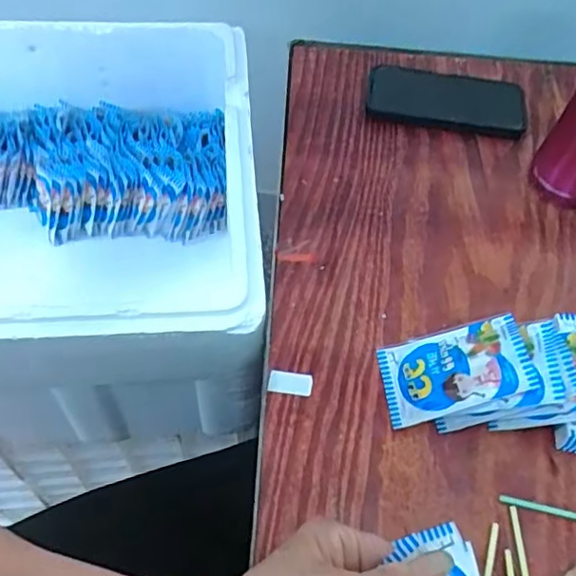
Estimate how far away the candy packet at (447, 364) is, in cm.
42.9
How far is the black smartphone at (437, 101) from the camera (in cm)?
62.7
